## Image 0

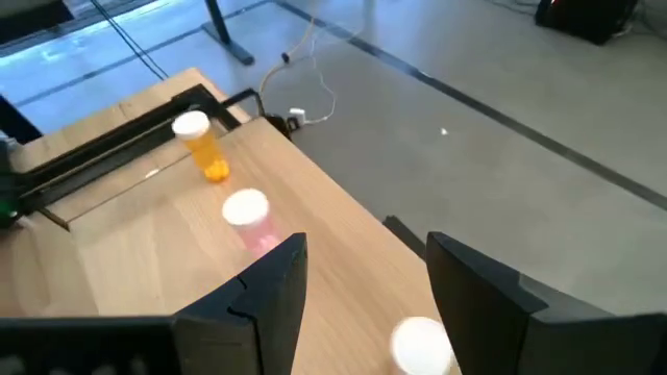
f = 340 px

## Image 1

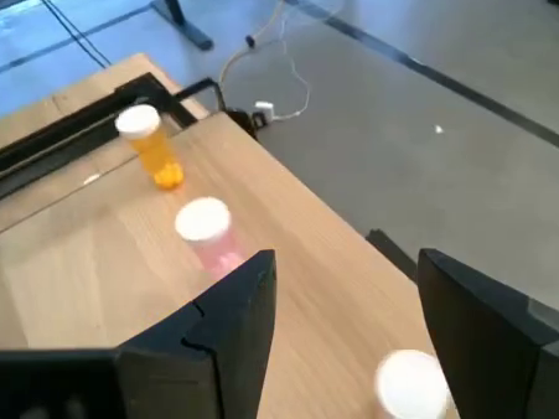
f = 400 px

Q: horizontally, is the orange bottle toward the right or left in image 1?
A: left
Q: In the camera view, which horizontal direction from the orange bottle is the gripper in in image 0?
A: right
